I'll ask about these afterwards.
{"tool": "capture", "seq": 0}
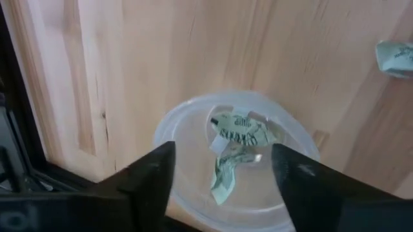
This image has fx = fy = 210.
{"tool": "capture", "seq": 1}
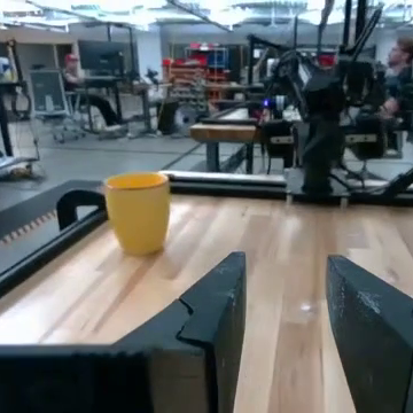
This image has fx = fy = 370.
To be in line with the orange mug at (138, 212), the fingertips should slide 17.0 cm to the left.
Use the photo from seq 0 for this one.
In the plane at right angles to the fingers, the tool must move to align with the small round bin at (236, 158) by 1.0 cm to the right and 2.5 cm down.
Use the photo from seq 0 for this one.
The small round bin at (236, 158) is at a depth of 15.4 cm.
